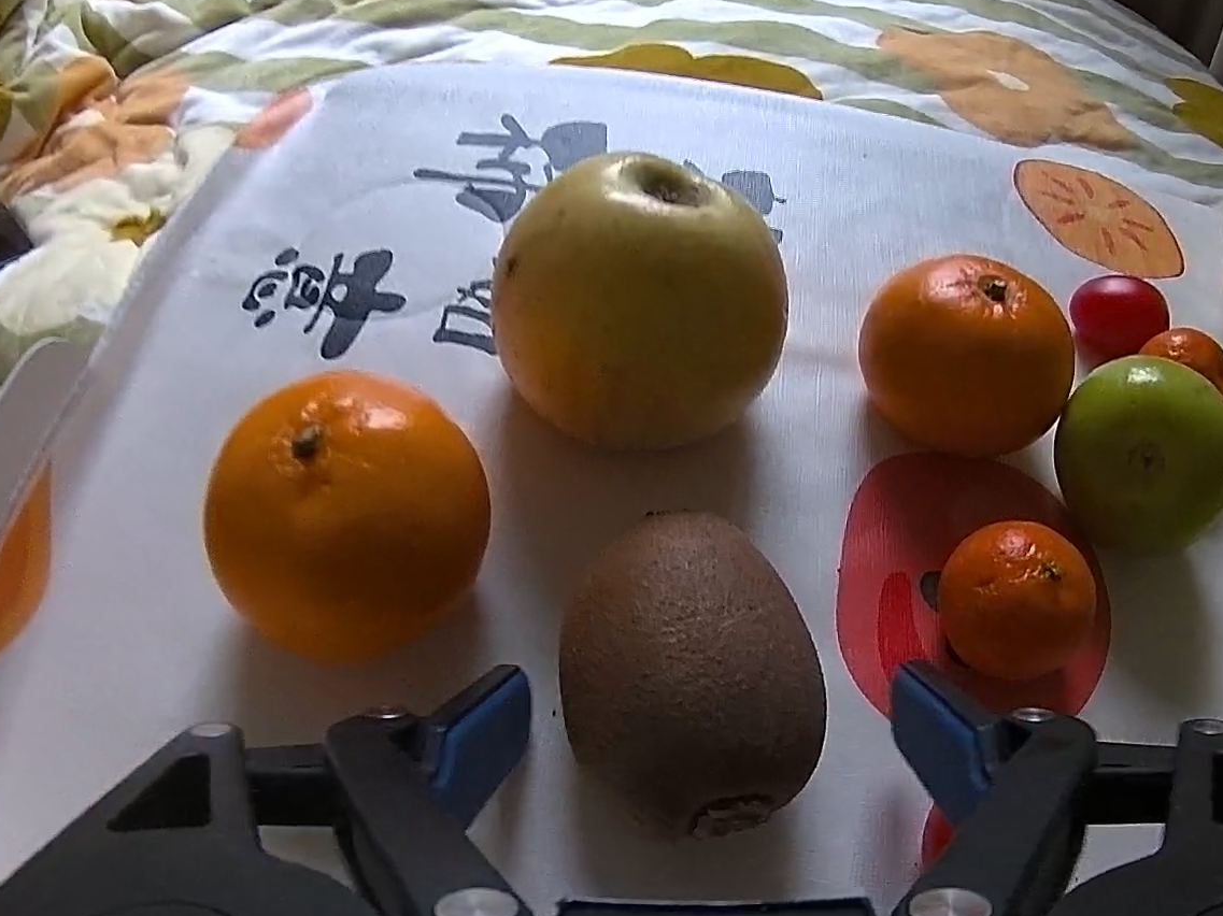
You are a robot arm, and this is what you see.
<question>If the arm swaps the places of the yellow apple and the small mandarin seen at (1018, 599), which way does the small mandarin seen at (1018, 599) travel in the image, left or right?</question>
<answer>left</answer>
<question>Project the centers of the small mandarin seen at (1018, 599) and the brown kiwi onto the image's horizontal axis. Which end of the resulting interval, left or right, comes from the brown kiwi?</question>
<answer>left</answer>
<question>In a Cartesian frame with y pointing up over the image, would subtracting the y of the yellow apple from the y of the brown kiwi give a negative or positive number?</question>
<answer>negative</answer>
